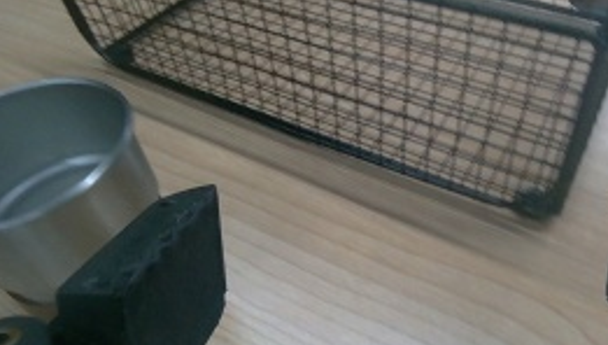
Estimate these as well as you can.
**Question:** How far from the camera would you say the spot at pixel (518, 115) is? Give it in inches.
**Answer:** roughly 11.3 inches

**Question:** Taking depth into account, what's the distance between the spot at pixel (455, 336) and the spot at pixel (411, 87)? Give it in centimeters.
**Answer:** roughly 17.1 centimeters

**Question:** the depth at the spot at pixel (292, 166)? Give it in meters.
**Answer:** roughly 0.285 meters

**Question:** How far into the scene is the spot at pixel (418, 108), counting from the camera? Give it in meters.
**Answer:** roughly 0.303 meters

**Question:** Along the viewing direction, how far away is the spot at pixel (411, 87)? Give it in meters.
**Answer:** roughly 0.321 meters

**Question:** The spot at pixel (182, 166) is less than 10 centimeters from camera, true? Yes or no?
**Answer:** no

